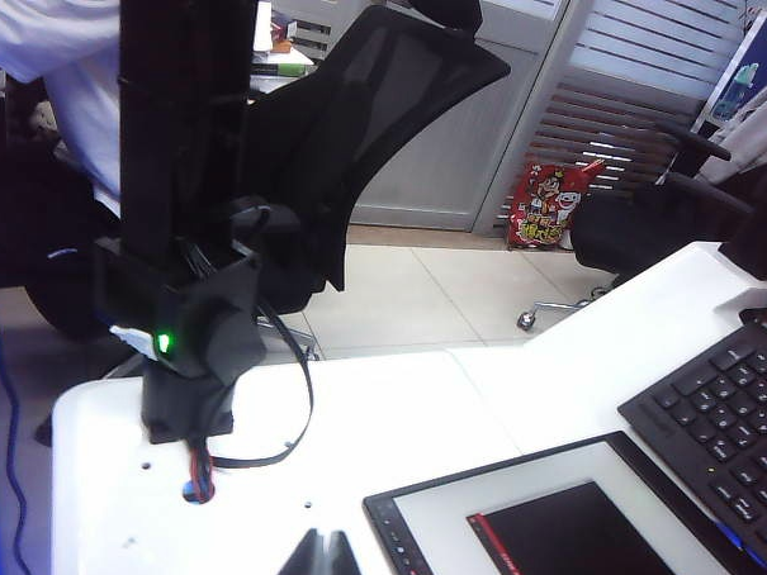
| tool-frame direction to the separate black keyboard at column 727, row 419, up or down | Down |
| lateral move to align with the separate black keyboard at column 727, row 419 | Right 272mm |
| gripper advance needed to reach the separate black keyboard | 285mm |
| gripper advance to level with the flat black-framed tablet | 190mm |
